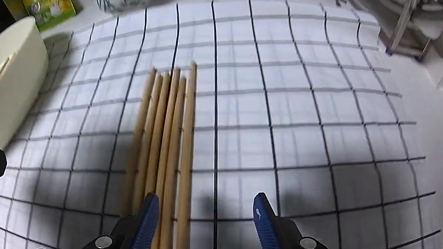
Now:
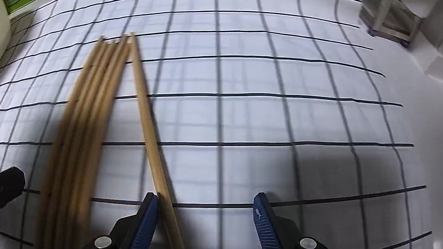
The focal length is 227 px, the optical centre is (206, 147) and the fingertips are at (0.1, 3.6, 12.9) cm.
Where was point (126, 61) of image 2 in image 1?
[184, 94]
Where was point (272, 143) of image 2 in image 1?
[312, 166]
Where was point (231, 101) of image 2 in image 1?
[279, 131]
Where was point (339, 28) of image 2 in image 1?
[362, 53]
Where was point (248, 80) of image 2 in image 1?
[291, 111]
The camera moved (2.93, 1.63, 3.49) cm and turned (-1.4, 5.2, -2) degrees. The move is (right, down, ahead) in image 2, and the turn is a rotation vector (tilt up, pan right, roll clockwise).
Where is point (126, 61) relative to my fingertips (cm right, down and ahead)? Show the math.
Match in image 1: (184, 94)
Lens distortion: too large to triangulate
Depth by eye ≈ 17.7 cm
Right of the camera ≈ -6.9 cm
Down from the camera ≈ -7.4 cm
From the fingertips = (right, down, depth) - fingertips = (-6.9, -7.4, 17.7) - (0.1, 3.6, 12.9) = (-7.0, -11.0, 4.8) cm
Would the fingertips close on that exact spot? no
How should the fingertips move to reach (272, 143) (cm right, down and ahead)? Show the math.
Match in image 1: (312, 166)
Lens distortion: too large to triangulate
Depth by eye ≈ 14.1 cm
Right of the camera = (x - centre x) * depth / focal length = (272 - 206) * 14.1 / 227 = 4.1 cm
Down from the camera = (y - centre y) * depth / focal length = (143 - 147) * 14.1 / 227 = -0.2 cm
From the fingertips = (right, down, depth) - fingertips = (4.1, -0.2, 14.1) - (0.1, 3.6, 12.9) = (4.0, -3.8, 1.2) cm
Would the fingertips close on that exact spot? no
